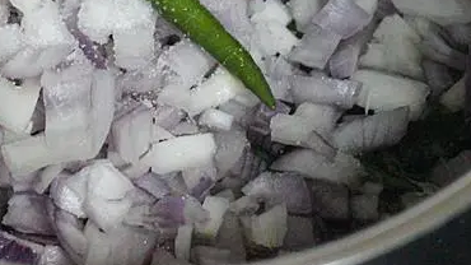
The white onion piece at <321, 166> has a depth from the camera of 12.9 inches.
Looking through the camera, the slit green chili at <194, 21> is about 13.0 inches away.
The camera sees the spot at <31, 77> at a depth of 12.9 inches.
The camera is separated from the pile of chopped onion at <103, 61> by 13.0 inches.
